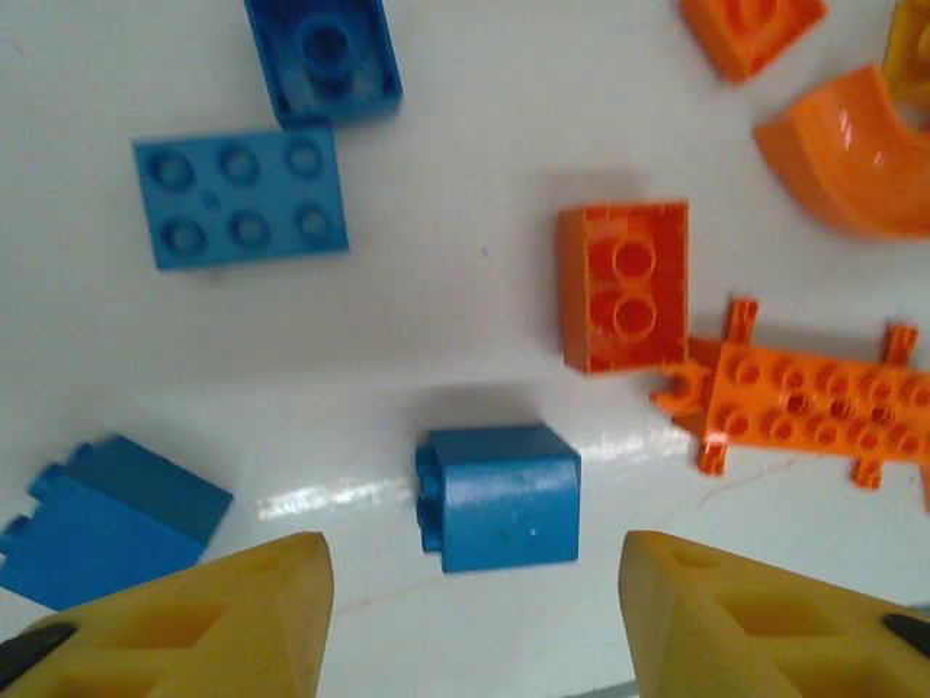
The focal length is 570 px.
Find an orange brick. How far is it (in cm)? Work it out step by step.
Location: (625, 250)
Edge pixels: (622, 205), (627, 368)
Apparent span = √((627 - 622)² + (368 - 205)²) = 163 px
True span ≈ 4.6 cm
Depth = focal length × true span / apparent span = 570 × 4.6 / 163 = 16.1 cm
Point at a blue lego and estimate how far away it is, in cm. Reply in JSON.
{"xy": [499, 505], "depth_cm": 15.3}
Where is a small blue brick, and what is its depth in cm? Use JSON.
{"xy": [85, 546], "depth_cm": 13.6}
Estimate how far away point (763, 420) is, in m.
0.177
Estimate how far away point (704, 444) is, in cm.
19.6
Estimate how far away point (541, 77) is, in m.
0.169
